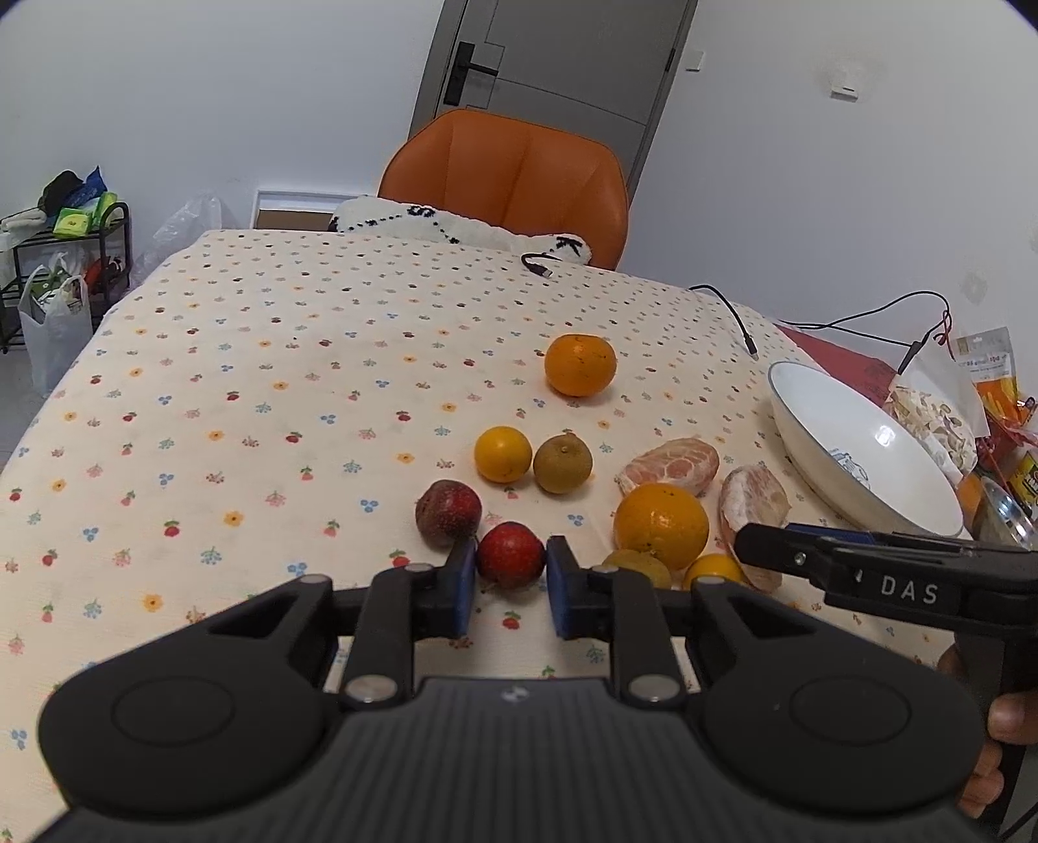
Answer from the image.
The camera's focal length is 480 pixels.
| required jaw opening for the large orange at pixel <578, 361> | 43 mm |
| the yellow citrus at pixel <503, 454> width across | 25 mm |
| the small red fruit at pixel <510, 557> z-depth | 149 mm |
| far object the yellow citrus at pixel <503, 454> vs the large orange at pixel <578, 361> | the large orange |
